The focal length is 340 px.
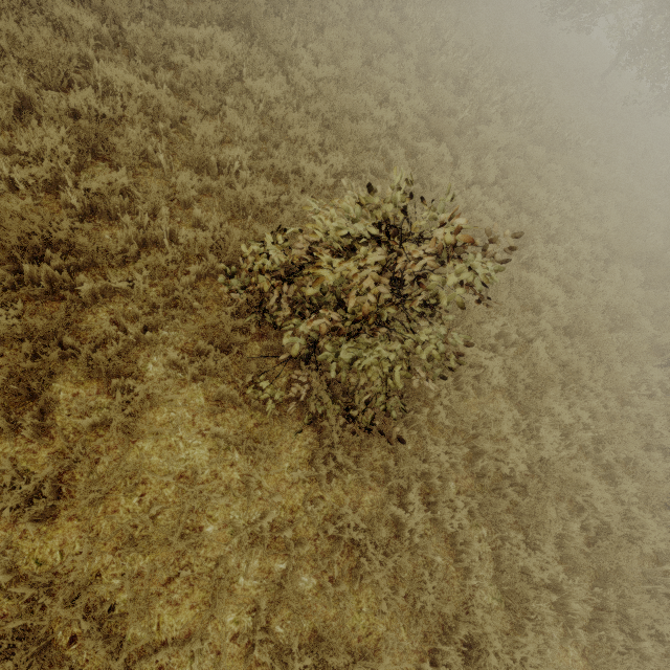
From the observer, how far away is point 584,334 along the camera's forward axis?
7.09 metres

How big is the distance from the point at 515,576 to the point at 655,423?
16.2ft

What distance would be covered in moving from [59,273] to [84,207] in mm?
1065

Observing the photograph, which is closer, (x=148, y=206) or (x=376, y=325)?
(x=376, y=325)

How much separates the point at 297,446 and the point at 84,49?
23.1 ft

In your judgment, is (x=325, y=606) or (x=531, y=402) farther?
(x=531, y=402)

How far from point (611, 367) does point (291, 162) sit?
292 inches

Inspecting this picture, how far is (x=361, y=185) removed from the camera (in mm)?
6395

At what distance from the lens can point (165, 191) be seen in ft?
16.0

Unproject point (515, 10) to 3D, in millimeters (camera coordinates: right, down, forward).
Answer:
(10520, -18875, 19516)

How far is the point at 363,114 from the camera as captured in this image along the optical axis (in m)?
8.07

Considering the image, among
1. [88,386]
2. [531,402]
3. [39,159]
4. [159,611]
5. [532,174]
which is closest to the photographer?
[159,611]

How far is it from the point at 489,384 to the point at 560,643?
3465 mm

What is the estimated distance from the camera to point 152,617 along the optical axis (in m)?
3.02

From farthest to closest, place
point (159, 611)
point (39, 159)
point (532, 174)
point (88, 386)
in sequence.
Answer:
point (532, 174) → point (39, 159) → point (88, 386) → point (159, 611)

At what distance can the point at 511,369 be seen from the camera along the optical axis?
5.82 m

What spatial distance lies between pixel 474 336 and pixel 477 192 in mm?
4217

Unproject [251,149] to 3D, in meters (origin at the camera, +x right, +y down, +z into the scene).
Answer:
(-1.52, -3.39, 6.11)

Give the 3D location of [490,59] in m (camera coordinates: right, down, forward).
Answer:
(5.84, -10.36, 12.59)

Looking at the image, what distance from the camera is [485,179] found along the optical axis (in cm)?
875

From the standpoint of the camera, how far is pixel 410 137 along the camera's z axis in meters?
7.72

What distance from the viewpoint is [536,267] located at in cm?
795

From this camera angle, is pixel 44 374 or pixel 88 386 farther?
pixel 88 386
